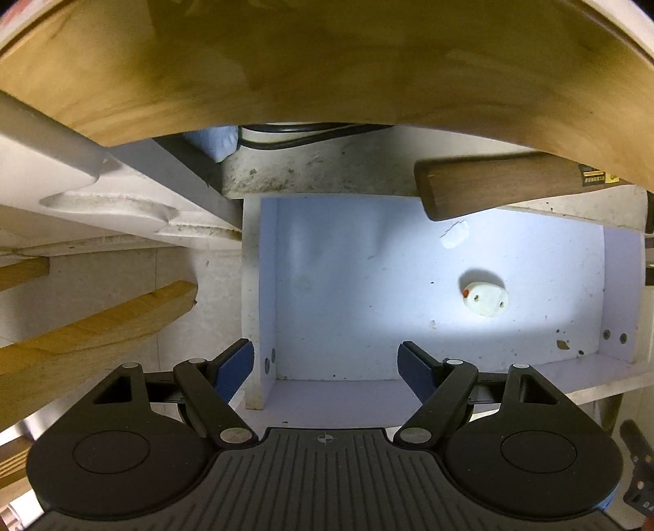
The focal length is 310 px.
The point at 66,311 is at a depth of 0.367 m.
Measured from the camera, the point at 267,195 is 0.180 m away.
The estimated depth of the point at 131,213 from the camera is 0.113 m.
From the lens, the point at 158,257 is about 0.361 m away.
